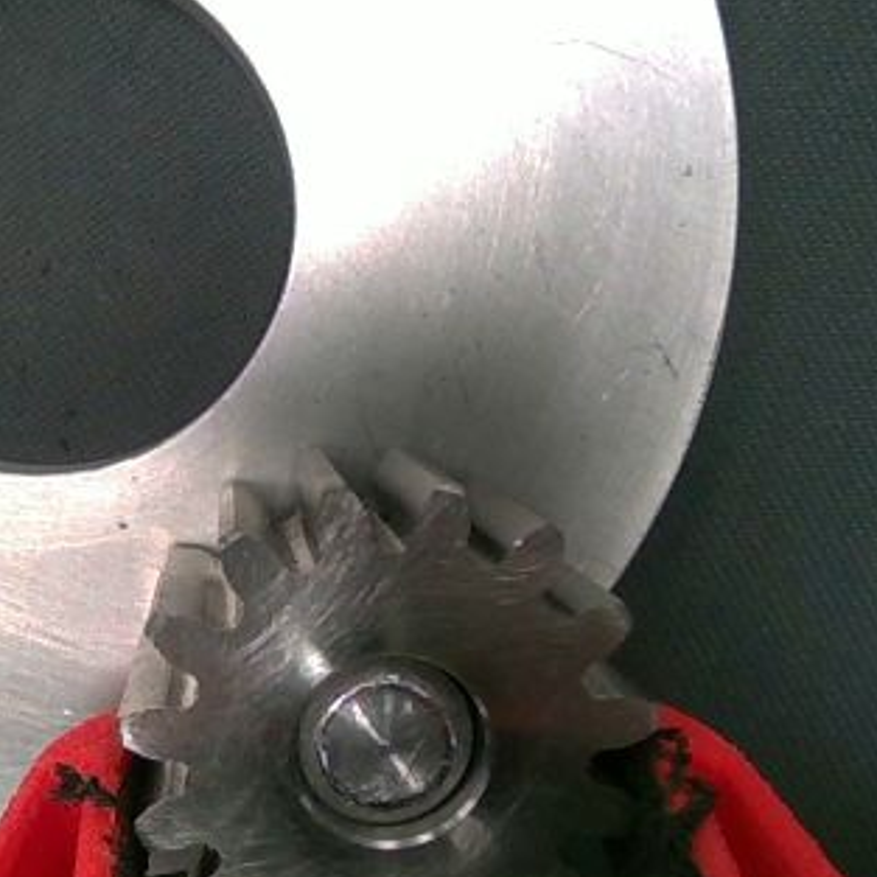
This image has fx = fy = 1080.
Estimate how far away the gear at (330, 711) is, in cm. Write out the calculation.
Physical size ~ 3.9 cm
Opposite edges: (141, 652), (622, 803)
Apparent size = sqrt((622 - 141)**2 + (803 - 652)**2) = 504 px
Depth = focal length * physical size / apparent size = 1080 * 3.9 / 504 = 8.4 cm
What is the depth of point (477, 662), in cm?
8.0
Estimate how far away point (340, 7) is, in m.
0.101
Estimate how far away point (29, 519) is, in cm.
10.6
